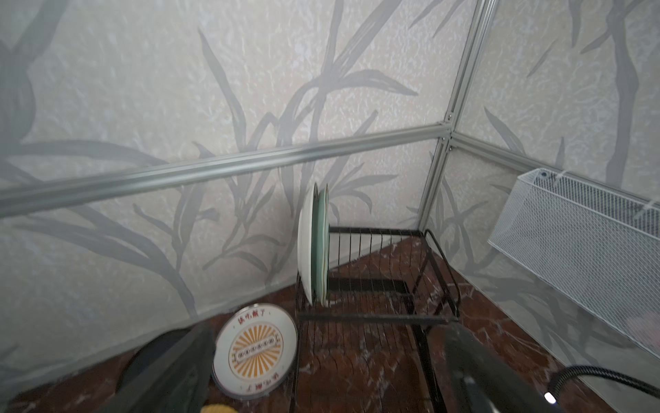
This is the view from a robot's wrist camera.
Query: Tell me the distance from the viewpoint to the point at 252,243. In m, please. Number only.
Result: 0.617
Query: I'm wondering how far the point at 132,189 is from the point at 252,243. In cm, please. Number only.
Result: 28.3
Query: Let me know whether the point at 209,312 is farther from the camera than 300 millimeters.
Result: yes
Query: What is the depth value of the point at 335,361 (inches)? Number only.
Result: 21.3
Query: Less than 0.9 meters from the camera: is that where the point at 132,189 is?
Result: yes
